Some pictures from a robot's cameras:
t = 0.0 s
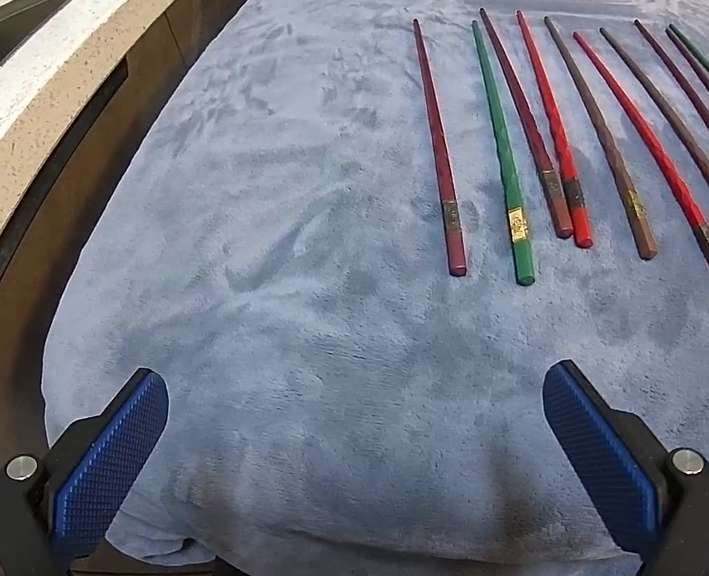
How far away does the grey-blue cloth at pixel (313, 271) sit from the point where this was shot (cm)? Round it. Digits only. 21
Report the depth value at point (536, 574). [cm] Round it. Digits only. 14
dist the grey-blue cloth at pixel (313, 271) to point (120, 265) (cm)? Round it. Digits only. 11
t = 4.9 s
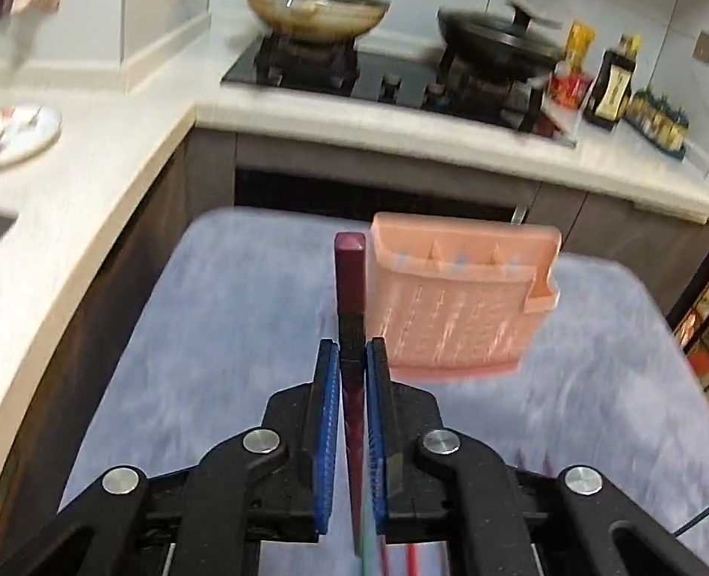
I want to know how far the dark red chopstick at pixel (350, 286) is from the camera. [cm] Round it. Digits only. 11
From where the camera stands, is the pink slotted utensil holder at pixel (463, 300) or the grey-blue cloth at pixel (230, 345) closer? pink slotted utensil holder
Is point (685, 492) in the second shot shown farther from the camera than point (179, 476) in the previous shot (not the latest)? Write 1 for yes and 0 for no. 1
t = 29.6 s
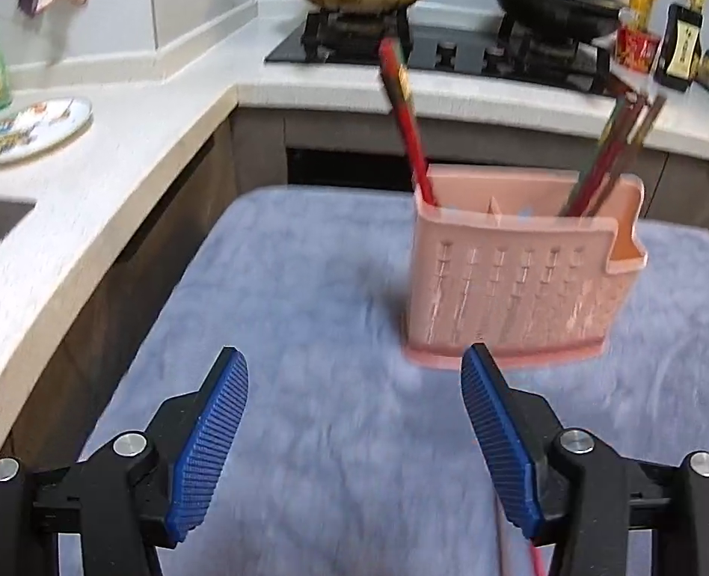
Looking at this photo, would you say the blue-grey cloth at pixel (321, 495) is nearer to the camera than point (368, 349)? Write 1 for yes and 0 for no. 1
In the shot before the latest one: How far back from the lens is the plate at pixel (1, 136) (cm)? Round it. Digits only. 50
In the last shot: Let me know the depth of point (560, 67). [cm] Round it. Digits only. 81
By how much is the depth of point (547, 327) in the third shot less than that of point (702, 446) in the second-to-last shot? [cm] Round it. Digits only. 7
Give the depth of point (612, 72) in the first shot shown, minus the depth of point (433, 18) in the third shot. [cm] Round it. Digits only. -79
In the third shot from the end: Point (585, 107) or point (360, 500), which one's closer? point (360, 500)
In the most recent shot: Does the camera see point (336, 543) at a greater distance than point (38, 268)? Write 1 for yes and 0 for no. 0
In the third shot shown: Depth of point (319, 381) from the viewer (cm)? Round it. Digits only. 36
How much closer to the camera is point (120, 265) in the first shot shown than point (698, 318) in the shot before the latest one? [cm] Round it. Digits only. 85
